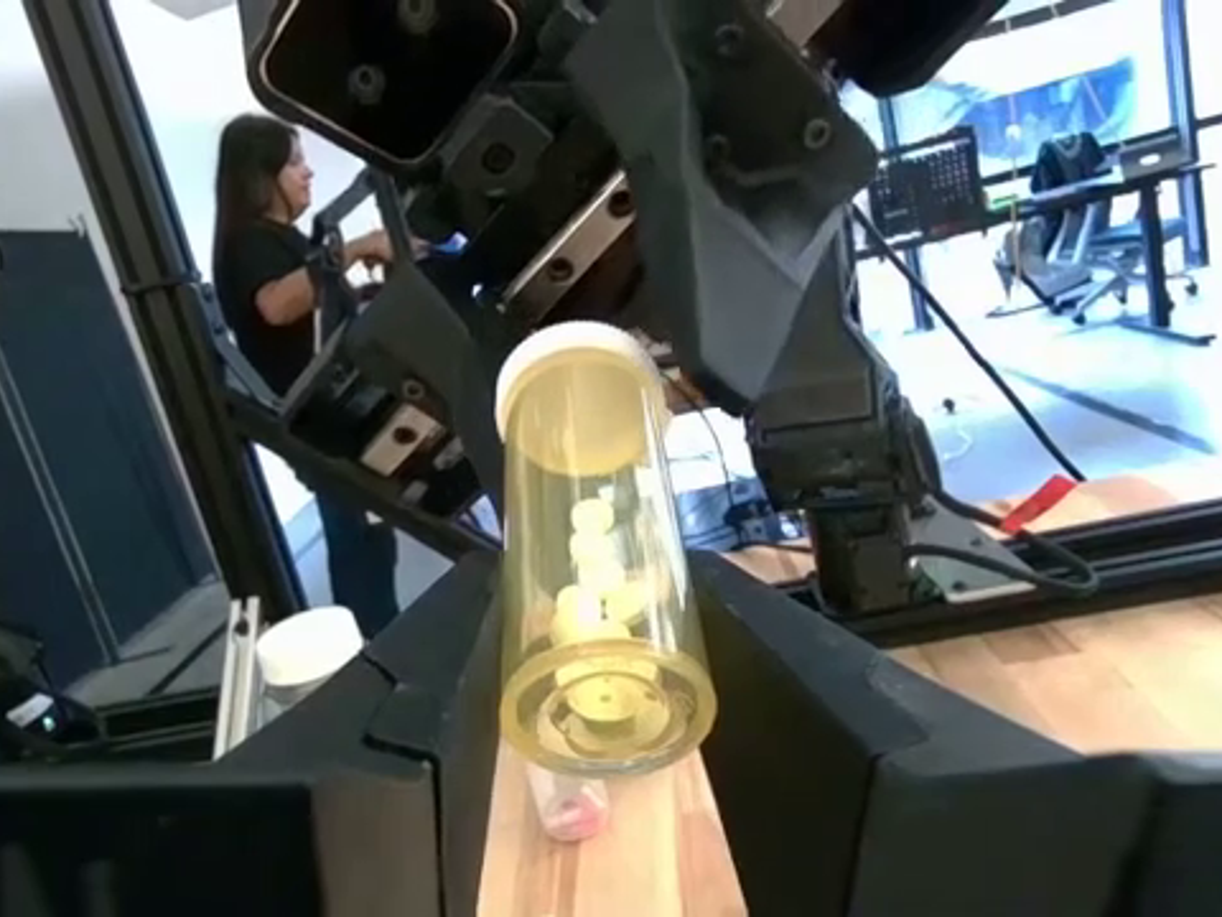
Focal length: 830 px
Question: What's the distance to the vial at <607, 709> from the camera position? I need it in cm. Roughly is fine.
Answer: About 9 centimeters

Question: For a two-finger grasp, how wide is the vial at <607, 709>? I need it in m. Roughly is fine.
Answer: About 0.02 meters

